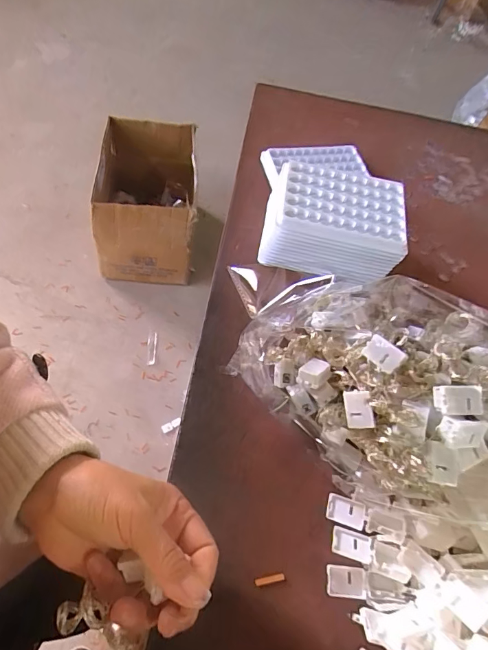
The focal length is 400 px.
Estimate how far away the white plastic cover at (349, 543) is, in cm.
30.6
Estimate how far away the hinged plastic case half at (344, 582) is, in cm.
29.7
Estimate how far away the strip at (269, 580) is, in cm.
29.9
